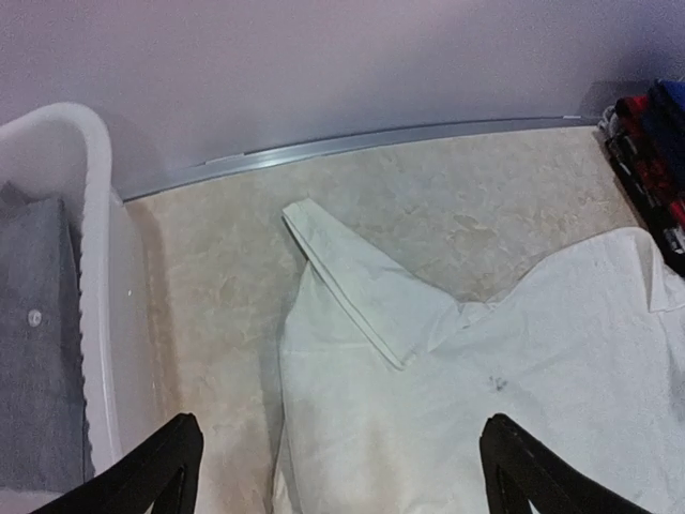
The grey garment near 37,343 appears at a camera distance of 20.0 cm.
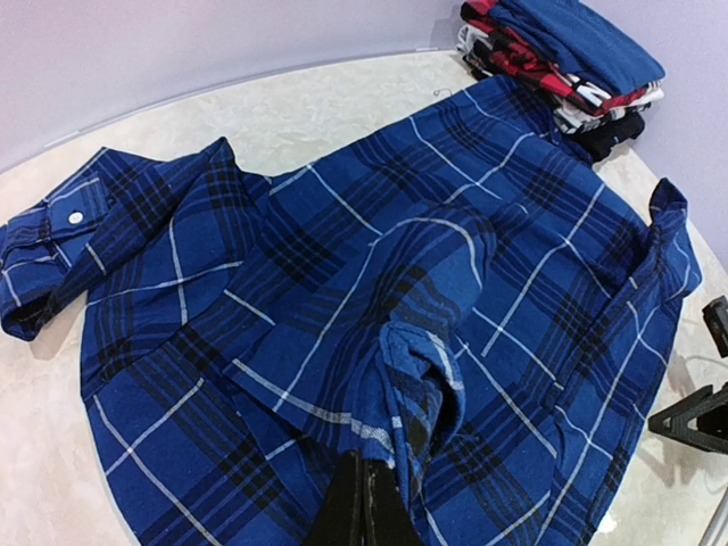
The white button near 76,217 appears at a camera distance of 26.4 cm.
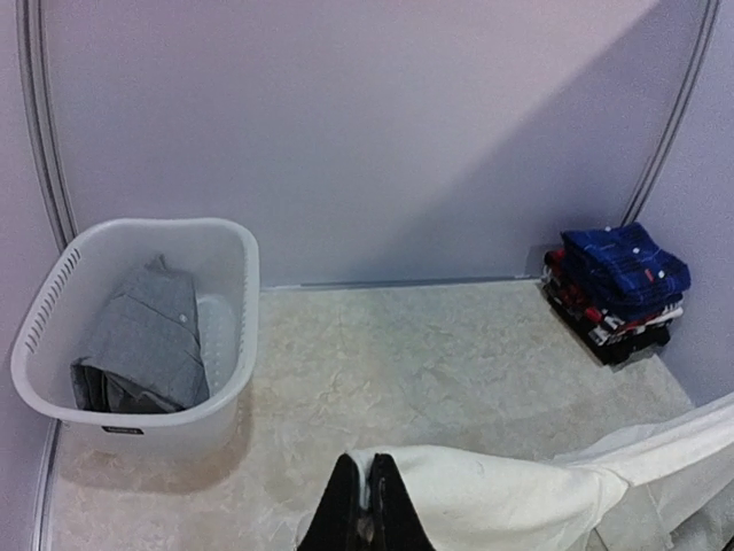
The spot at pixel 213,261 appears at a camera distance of 57.7 cm.
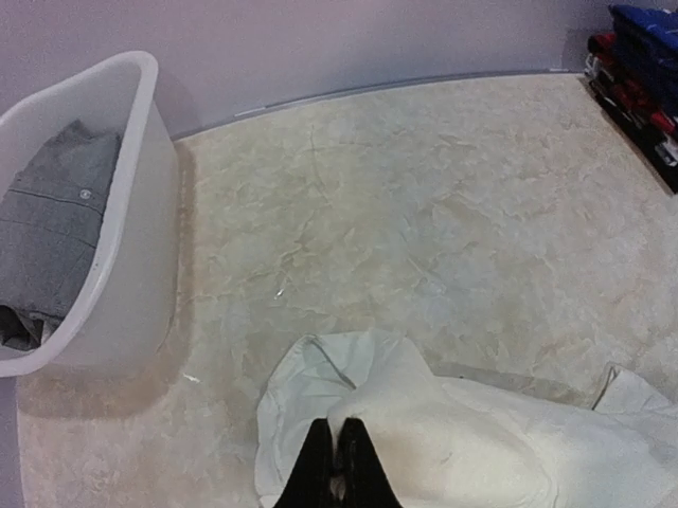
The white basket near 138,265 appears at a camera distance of 25.3 cm.
